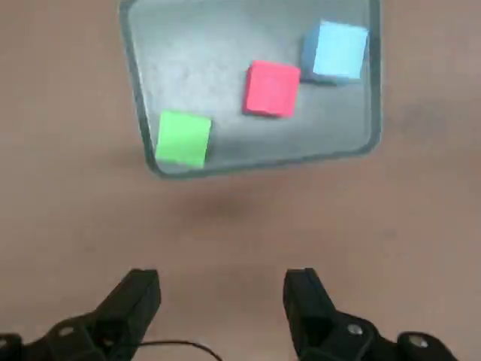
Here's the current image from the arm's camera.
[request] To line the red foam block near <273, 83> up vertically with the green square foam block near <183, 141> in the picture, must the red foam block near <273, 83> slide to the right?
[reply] no
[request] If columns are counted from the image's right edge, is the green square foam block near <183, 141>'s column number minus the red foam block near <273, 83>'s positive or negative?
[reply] positive
